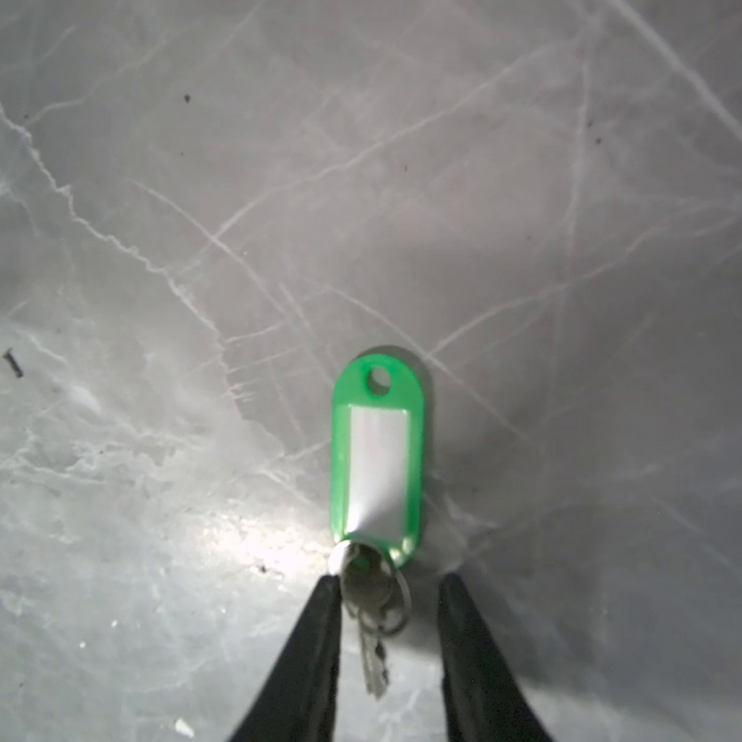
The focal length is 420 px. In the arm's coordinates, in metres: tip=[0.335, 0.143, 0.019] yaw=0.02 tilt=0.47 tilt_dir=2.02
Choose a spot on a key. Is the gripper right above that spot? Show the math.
Key: pixel (371, 662)
Going straight down, the gripper lands at: (381, 592)
Gap right in the image: about -0.003 m
Gap up in the image: about -0.018 m
Image right, in the arm's axes = (cos(yaw), sin(yaw)) = (cos(0.02), sin(0.02)) = (1.000, 0.020)
Image up, in the arm's axes = (-sin(yaw), cos(yaw)) = (-0.020, 1.000)
Move = gap right * image right + gap up * image up = -0.003 * (1.000, 0.020) + (-0.018) * (-0.020, 1.000) = (-0.003, -0.018) m
Goal = tip + move = (0.335, 0.143) + (-0.003, -0.018) = (0.332, 0.125) m
Distance to move = sqrt((-0.003)^2 + (-0.018)^2) = 0.018 m
Lined up (within 0.02 m)? 0.018 < 0.02, so yes
